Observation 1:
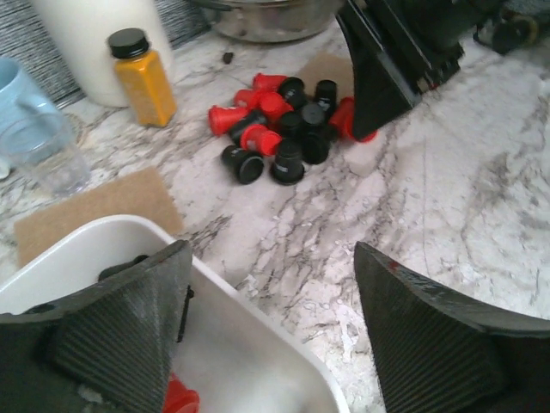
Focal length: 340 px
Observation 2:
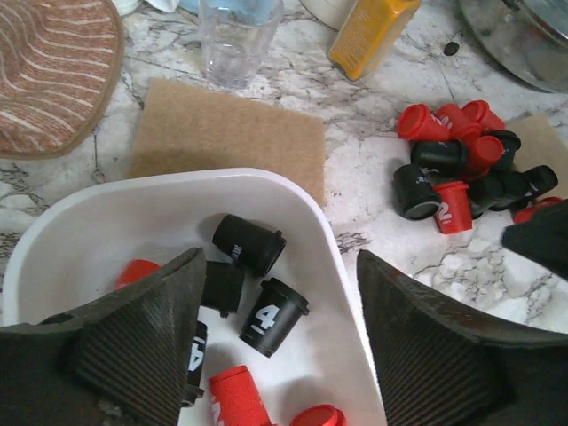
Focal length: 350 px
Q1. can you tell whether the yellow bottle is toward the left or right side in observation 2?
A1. right

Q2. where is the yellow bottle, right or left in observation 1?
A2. left

